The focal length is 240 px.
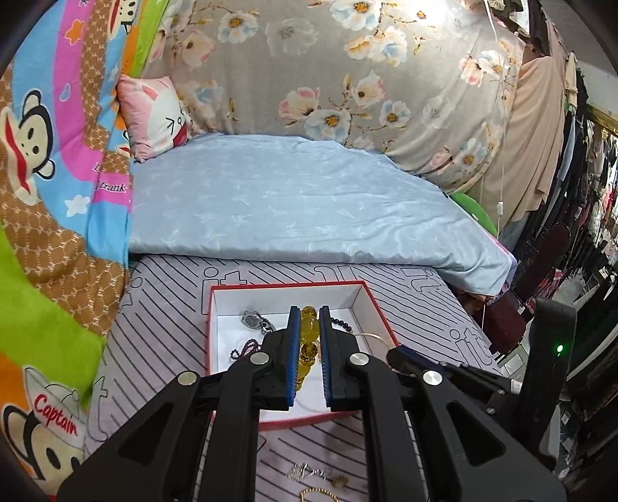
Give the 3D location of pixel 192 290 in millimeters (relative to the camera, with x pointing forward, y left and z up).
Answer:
(356, 192, -64)

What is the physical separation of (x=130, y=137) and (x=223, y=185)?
45.4cm

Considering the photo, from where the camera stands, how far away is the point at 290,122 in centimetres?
100.7

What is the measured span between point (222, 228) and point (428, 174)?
3.840 feet

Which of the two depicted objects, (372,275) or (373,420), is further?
(372,275)

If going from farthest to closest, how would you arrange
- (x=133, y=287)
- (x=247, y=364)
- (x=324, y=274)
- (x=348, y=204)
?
(x=348, y=204) → (x=324, y=274) → (x=133, y=287) → (x=247, y=364)

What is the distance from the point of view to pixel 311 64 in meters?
0.796

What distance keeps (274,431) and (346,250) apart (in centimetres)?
35.4

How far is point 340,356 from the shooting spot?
0.272 ft

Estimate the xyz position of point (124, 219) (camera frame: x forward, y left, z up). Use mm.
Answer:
(373, 375, 64)

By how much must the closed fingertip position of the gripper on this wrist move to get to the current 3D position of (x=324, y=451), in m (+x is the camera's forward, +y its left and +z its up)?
(0.074, -0.018, -0.200)

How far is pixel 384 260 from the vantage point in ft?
1.654

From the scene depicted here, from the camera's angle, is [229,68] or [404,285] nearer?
[404,285]

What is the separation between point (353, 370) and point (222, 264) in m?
0.389

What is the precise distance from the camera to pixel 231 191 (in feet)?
1.884

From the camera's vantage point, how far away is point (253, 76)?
31.63 inches

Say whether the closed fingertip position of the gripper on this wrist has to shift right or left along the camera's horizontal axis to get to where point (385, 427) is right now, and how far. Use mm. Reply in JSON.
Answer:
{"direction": "right", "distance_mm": 20}

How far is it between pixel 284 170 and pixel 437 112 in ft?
2.913

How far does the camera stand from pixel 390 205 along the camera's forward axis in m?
0.726

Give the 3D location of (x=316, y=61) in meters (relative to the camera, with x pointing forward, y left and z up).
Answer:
(0.789, -0.030, 0.819)

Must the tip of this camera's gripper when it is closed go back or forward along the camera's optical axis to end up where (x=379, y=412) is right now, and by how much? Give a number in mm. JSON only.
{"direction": "back", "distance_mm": 79}

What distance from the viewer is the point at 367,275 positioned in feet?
1.559

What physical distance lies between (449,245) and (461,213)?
45.4 cm

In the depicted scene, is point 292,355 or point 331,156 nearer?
point 292,355

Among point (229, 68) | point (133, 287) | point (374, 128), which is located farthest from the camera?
point (374, 128)

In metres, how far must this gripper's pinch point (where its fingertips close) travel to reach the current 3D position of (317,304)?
0.244

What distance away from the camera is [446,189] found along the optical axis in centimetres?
117.8
